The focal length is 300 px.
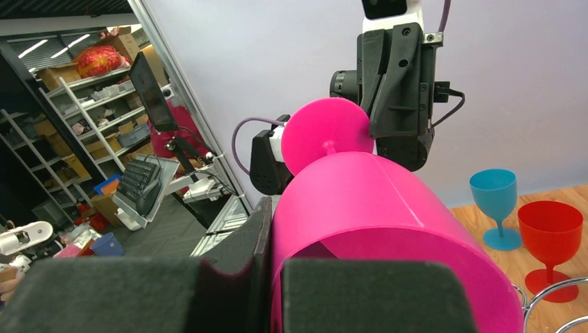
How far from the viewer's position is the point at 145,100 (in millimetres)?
885

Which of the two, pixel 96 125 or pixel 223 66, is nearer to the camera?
pixel 223 66

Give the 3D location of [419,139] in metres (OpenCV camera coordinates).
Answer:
(0.154, -0.031, 0.357)

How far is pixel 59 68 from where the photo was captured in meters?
3.91

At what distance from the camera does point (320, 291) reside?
0.03 m

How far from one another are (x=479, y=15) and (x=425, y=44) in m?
0.53

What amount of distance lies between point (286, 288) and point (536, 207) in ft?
2.18

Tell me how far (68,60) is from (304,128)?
17.151ft

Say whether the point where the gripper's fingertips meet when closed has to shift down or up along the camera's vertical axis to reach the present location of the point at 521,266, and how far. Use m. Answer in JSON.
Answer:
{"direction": "down", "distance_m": 0.190}

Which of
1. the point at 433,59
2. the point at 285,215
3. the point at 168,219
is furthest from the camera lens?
the point at 168,219

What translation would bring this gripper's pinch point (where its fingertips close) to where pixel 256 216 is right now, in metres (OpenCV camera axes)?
(-0.007, 0.000, -0.036)

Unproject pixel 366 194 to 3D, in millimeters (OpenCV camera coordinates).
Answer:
(24, 10, 97)

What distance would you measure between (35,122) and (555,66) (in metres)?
5.29

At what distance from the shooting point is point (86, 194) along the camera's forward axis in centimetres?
417.0

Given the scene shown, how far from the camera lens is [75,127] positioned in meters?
4.01

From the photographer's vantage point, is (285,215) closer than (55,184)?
Yes

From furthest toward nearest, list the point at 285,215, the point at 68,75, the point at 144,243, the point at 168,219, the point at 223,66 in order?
the point at 68,75 > the point at 168,219 > the point at 144,243 > the point at 223,66 > the point at 285,215

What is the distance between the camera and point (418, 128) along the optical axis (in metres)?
0.28

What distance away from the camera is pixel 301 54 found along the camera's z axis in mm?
782

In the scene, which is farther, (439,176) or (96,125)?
(96,125)

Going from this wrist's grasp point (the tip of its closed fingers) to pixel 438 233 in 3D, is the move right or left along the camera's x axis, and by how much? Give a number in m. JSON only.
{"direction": "right", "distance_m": 0.047}

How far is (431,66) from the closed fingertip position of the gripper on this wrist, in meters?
0.23

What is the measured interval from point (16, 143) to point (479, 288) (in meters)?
5.26

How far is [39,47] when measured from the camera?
3976 millimetres

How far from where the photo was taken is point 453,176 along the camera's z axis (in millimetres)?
844

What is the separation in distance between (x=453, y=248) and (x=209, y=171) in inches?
38.06

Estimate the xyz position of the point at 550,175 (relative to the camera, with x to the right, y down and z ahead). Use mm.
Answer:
(686, 30, 781)
